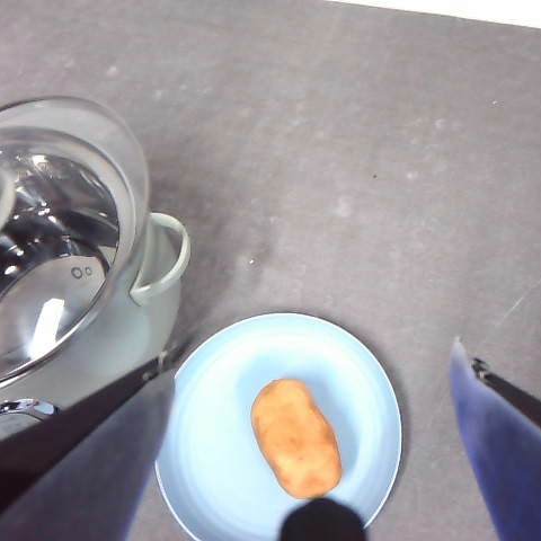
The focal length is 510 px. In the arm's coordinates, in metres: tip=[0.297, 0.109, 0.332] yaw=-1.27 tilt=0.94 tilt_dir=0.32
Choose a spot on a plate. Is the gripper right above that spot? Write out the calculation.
Plate: at (223, 495)
Spot straight below the gripper: (318, 517)
Gap right in the image ≈ -0.077 m
Gap up in the image ≈ 0.016 m
Image right, in the arm's axes = (cos(yaw), sin(yaw)) = (cos(-1.27), sin(-1.27)) = (0.296, -0.955)
Image up, in the arm's axes = (-sin(yaw), cos(yaw)) = (0.955, 0.296)
Move = gap right × image right + gap up × image up = -0.077 × (0.296, -0.955) + 0.016 × (0.955, 0.296) = (-0.008, 0.078) m
Goal = tip + move = (0.297, 0.109) + (-0.008, 0.078) = (0.289, 0.187) m
Length of the move = √((-0.008)² + 0.078²) = 0.078 m
Lined up (within 0.02 m)? 0.078 ≥ 0.02, so no
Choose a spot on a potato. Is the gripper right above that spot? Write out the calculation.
Potato: at (294, 434)
Spot straight below the gripper: (318, 517)
Gap right in the image ≈ -0.018 m
Gap up in the image ≈ 0.050 m
Image right, in the arm's axes = (cos(yaw), sin(yaw)) = (cos(-1.27), sin(-1.27)) = (0.296, -0.955)
Image up, in the arm's axes = (-sin(yaw), cos(yaw)) = (0.955, 0.296)
Move = gap right × image right + gap up × image up = -0.018 × (0.296, -0.955) + 0.050 × (0.955, 0.296) = (0.042, 0.032) m
Goal = tip + move = (0.297, 0.109) + (0.042, 0.032) = (0.339, 0.141) m
Length of the move = √(0.042² + 0.032²) = 0.053 m
Lined up (within 0.02 m)? 0.053 ≥ 0.02, so no
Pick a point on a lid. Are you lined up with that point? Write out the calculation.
Lid: at (46, 180)
Spot straight below the gripper: (318, 517)
Gap right in the image ≈ -0.234 m
Gap up in the image ≈ 0.249 m
Image right, in the arm's axes = (cos(yaw), sin(yaw)) = (cos(-1.27), sin(-1.27)) = (0.296, -0.955)
Image up, in the arm's axes = (-sin(yaw), cos(yaw)) = (0.955, 0.296)
Move = gap right × image right + gap up × image up = -0.234 × (0.296, -0.955) + 0.249 × (0.955, 0.296) = (0.169, 0.297) m
Goal = tip + move = (0.297, 0.109) + (0.169, 0.297) = (0.466, 0.406) m
Length of the move = √(0.169² + 0.297²) = 0.342 m
Lined up (within 0.02 m)? 0.342 ≥ 0.02, so no
